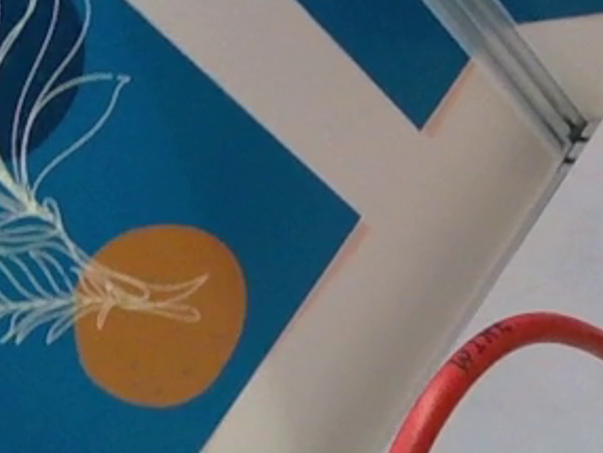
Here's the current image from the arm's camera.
In this photo, of the spot at (312, 329) and the spot at (13, 288), the one closer to the camera is the spot at (13, 288).
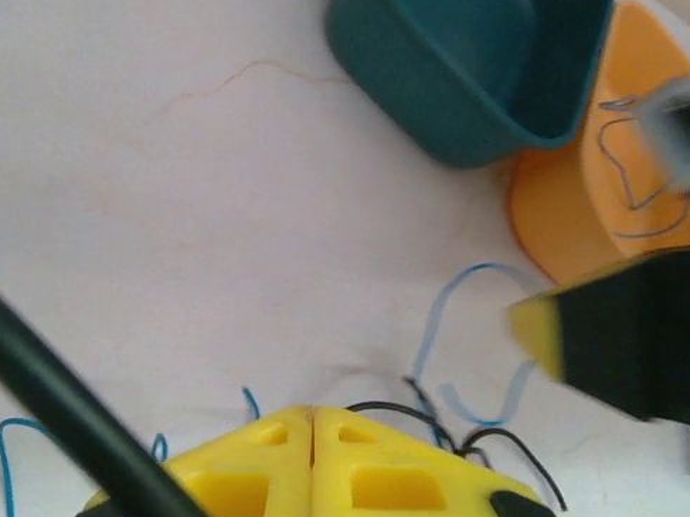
In this photo, of the spot at (615, 98) and the spot at (398, 217), the one closer to the camera is the spot at (398, 217).
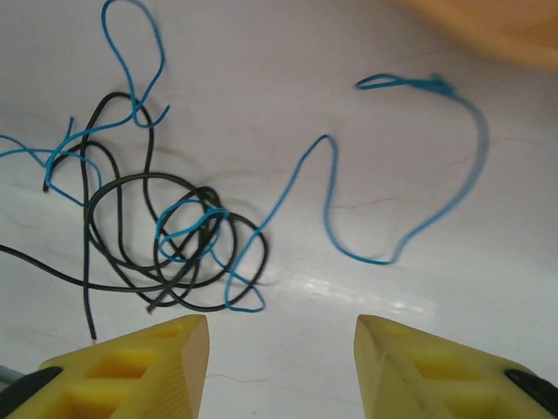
In this photo, of the spot at (438, 64) and the spot at (350, 178), the one closer to the camera is the spot at (438, 64).
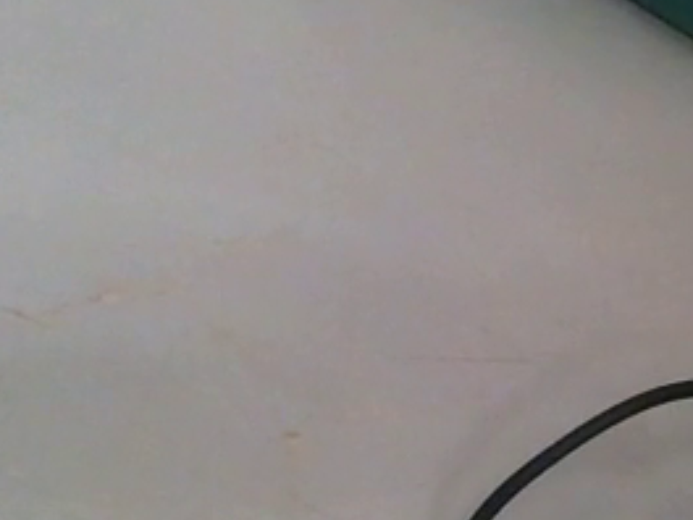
In this photo, of the spot at (681, 56) and the spot at (127, 122), the one closer to the camera is the spot at (127, 122).
